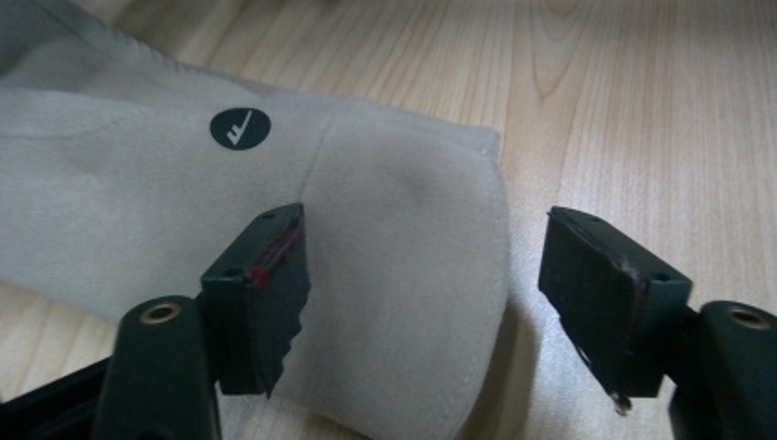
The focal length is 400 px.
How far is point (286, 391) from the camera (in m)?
0.087
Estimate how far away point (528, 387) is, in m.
0.104
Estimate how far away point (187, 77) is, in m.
0.135
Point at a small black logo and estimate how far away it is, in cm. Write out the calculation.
Pixel: (239, 123)
Edge pixels: (211, 129), (268, 129)
Size in the image = 268 - 211 = 57 px
Actual size ~ 1.4 cm
Depth = focal length * actual size / size in the image = 400 * 1.4 / 57 = 9.8 cm
